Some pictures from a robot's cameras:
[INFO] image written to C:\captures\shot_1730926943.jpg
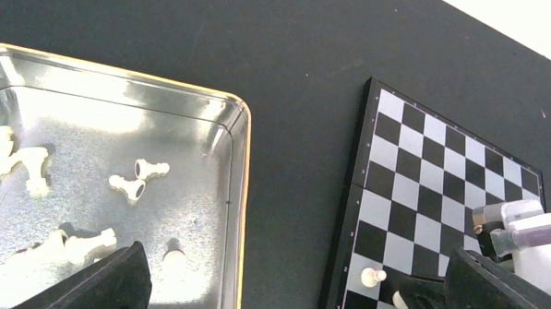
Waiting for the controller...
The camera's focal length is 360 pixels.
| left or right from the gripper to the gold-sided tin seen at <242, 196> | Left |
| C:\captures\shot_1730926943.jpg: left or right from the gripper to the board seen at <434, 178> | Right |
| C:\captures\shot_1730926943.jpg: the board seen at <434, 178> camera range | 39.2 cm |
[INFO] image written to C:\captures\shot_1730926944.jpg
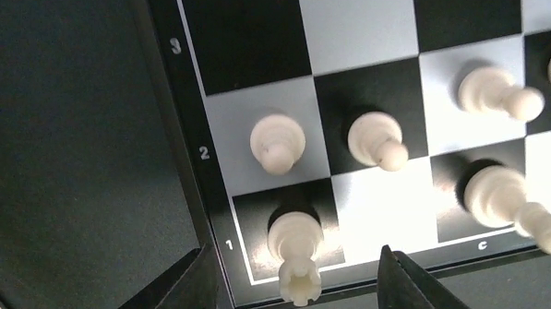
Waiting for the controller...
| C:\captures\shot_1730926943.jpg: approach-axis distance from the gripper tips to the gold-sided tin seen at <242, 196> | 14.3 cm |
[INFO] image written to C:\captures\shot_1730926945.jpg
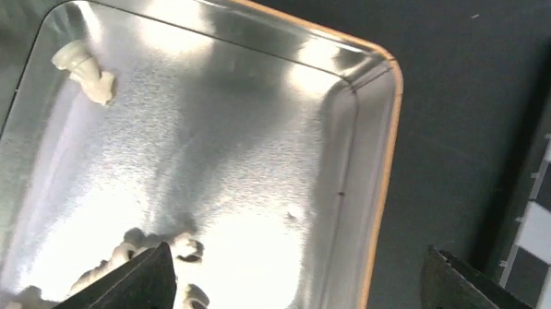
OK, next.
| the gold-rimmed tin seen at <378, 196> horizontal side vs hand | Right |
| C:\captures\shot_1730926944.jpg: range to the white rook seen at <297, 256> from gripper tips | 0.6 cm |
